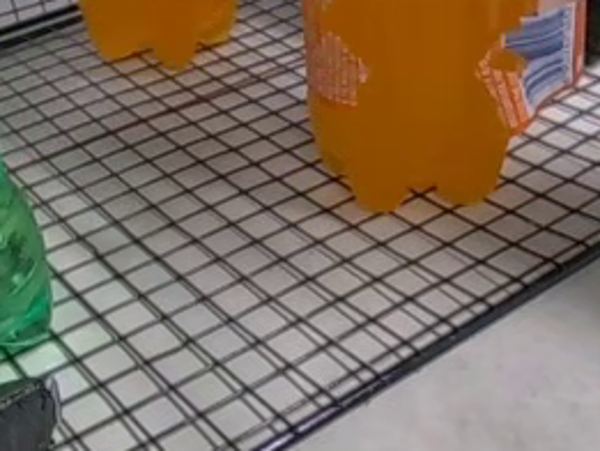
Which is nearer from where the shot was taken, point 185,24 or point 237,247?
point 237,247

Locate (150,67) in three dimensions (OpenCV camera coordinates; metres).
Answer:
(-0.061, -0.063, 0.377)

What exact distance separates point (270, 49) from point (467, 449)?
0.761 ft

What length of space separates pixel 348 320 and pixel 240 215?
0.206 ft

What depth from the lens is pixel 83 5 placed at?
14.32 inches

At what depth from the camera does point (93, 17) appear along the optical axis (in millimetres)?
363

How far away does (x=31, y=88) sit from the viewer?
371 mm

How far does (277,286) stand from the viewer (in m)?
0.25

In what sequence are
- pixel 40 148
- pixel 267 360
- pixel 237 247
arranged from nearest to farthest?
1. pixel 267 360
2. pixel 237 247
3. pixel 40 148

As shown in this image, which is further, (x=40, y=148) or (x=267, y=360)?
(x=40, y=148)

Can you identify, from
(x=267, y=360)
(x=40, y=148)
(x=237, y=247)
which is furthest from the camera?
(x=40, y=148)

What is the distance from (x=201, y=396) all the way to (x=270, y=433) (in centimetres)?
2.2

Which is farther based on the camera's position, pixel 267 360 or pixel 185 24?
pixel 185 24

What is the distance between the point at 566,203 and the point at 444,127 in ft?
0.15

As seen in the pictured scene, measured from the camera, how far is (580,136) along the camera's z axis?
0.987 ft

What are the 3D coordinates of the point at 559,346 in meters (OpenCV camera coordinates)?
(0.062, 0.029, 0.216)

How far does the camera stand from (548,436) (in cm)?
19.3

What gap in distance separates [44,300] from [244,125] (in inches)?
4.77

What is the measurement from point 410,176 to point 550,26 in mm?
55

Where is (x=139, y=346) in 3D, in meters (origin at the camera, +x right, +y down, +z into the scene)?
(-0.042, 0.032, 0.234)

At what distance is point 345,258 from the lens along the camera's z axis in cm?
25.6

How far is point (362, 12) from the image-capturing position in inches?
9.49

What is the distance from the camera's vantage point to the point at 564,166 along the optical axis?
287mm
